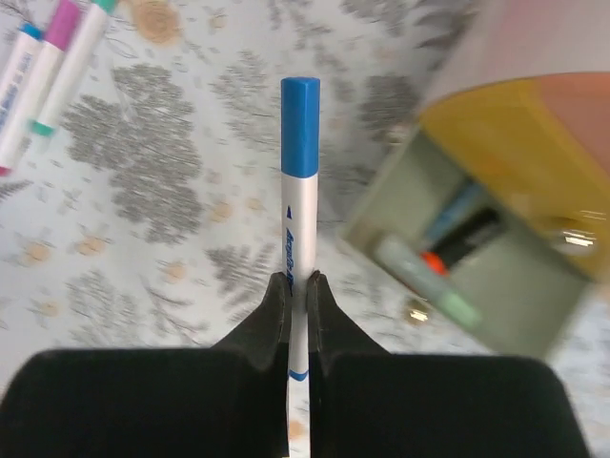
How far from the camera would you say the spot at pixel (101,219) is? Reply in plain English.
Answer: Around 0.270m.
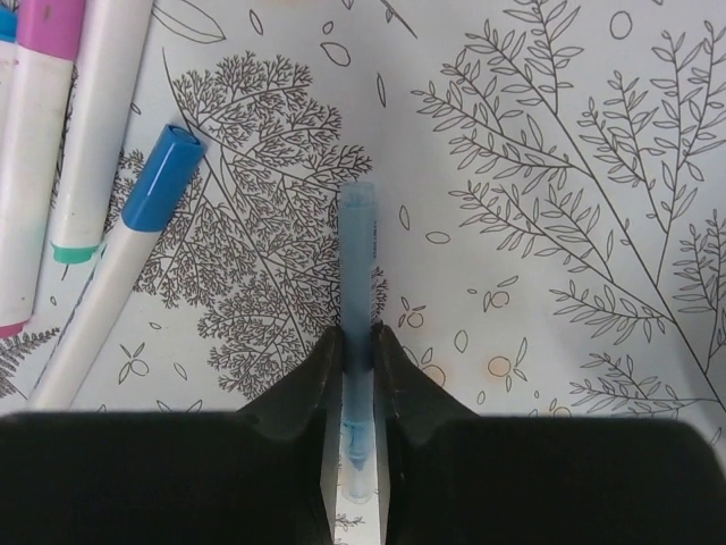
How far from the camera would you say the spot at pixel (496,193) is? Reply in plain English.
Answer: Around 0.132m.
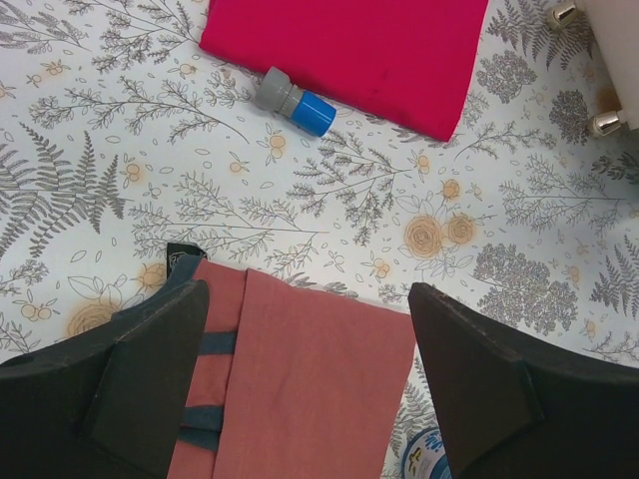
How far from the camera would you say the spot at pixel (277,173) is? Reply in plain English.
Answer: Around 0.330m.
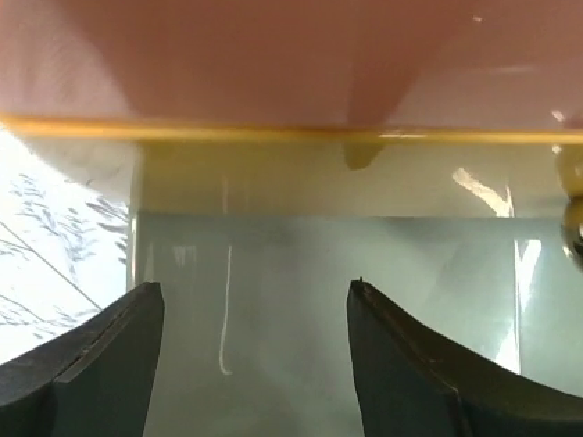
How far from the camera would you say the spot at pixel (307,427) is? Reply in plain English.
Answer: Around 0.232m.
